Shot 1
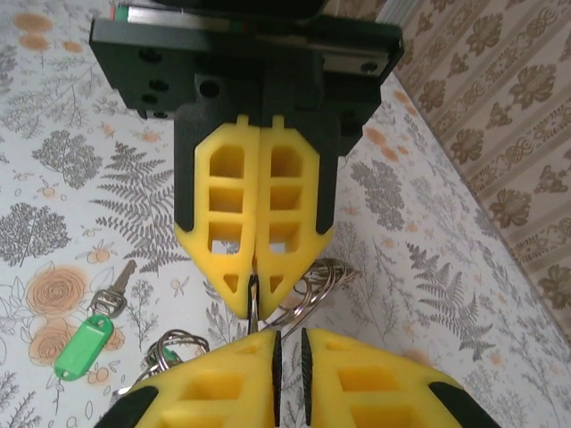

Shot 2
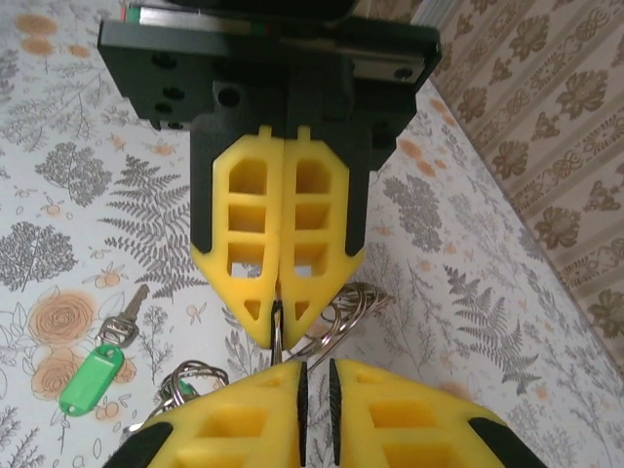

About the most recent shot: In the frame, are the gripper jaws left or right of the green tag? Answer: right
